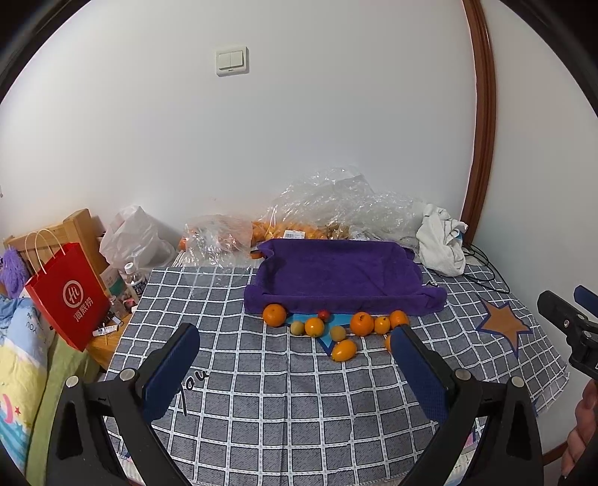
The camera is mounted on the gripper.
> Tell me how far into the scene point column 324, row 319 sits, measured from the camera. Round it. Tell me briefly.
0.39 metres.
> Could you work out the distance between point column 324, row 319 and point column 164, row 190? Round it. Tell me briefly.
About 0.62 metres.
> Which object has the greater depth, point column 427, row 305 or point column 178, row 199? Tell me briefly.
point column 178, row 199
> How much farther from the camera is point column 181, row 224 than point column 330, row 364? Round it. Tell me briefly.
Roughly 0.37 metres.
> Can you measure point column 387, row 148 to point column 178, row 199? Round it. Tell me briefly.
Roughly 0.66 metres in a straight line.
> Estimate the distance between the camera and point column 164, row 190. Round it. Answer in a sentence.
Point column 164, row 190 sits about 0.63 metres away.
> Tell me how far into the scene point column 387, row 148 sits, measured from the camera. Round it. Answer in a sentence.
I'd estimate 0.58 metres.
